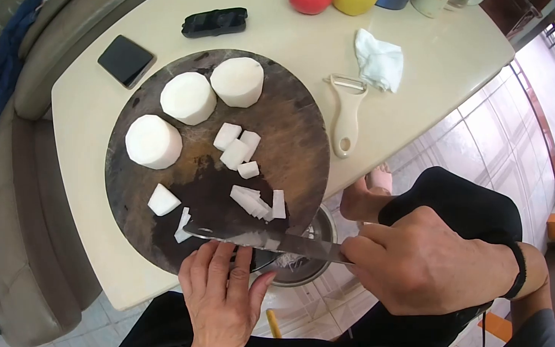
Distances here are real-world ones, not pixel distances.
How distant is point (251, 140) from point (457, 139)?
930mm

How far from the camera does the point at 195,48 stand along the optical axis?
348 mm

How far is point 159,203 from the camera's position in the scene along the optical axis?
0.839 feet

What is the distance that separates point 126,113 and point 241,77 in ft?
0.627

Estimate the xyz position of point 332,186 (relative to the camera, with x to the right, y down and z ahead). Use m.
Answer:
(0.072, 0.016, 0.300)

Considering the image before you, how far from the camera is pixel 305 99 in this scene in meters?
0.277

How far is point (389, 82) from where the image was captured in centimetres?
29.7

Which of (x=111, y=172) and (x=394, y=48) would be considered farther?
(x=394, y=48)

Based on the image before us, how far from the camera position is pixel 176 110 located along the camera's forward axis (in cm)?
24.4

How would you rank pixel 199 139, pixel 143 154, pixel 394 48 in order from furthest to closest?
1. pixel 394 48
2. pixel 199 139
3. pixel 143 154

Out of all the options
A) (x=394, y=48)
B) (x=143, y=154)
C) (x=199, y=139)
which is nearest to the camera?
(x=143, y=154)

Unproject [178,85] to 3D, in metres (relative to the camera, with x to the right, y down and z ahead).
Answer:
(-0.115, -0.106, 0.245)

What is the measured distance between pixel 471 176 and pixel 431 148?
0.240 m

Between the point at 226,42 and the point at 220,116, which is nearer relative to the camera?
the point at 220,116

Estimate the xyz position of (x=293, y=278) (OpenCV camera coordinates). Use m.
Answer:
(0.055, 0.342, 0.710)

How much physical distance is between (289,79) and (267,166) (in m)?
0.115

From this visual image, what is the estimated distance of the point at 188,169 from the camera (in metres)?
0.273

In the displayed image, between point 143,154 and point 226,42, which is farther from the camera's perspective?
point 226,42

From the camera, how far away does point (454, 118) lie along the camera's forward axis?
0.773 m

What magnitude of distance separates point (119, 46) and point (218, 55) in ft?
0.896

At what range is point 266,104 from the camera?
0.279 metres

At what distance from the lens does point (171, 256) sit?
0.831 ft

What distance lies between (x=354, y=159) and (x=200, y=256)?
22.5 centimetres
